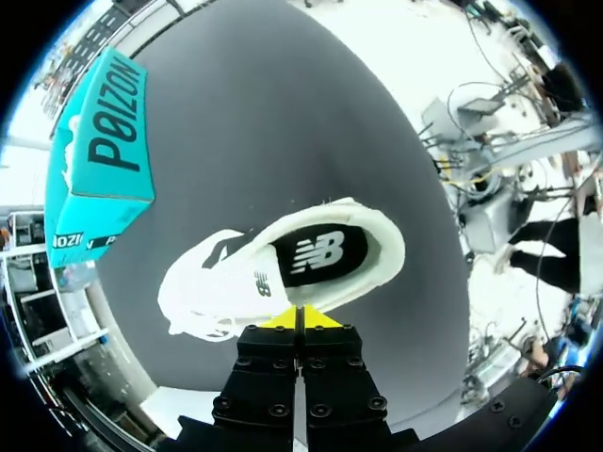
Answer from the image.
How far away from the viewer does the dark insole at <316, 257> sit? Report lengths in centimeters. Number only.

18.7

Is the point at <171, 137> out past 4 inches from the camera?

Yes.

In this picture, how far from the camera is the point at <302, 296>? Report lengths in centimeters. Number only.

17.8

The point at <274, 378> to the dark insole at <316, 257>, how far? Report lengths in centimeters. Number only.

13.2

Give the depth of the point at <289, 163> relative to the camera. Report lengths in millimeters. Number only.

229

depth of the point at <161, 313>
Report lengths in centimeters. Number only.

26.0

